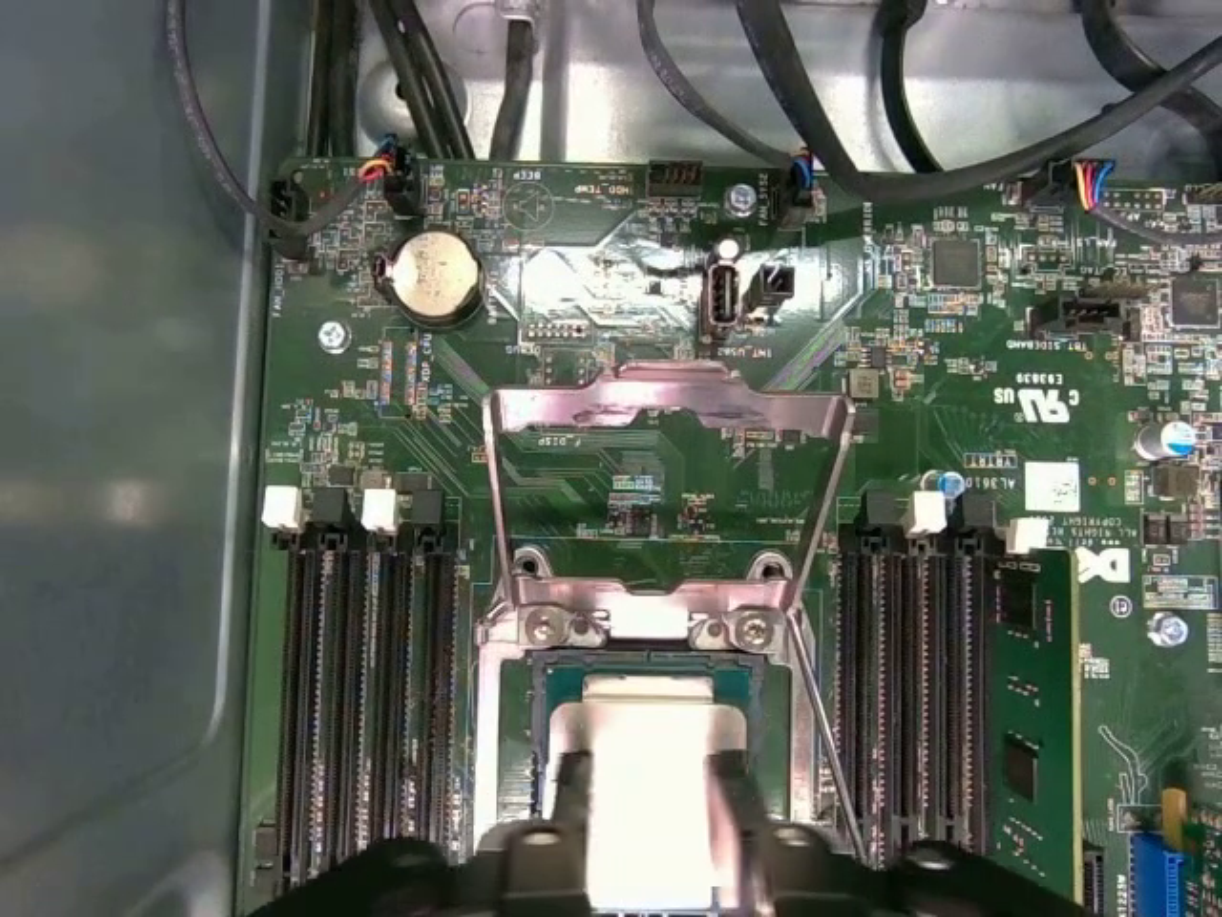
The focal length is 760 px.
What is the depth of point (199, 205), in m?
0.151
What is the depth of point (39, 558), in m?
0.110
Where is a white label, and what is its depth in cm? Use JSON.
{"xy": [1051, 482], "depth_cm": 17.7}
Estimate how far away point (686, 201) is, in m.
0.181
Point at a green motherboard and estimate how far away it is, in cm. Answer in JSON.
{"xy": [1020, 688], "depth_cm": 15.7}
